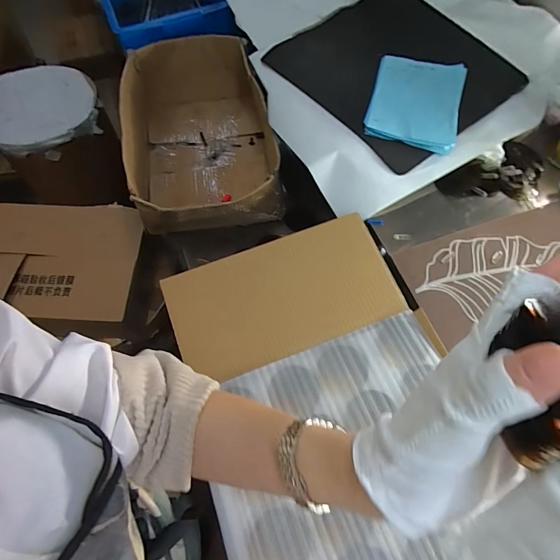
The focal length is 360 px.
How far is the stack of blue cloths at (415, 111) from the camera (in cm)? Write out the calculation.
Opposite edges: (365, 112), (458, 128)
True span ~ 16.3 cm
Span in the image = sqrt((458 - 365)**2 + (128 - 112)**2) = 94 px
Depth = focal length * true span / span in the image = 360 * 16.3 / 94 = 62.4 cm
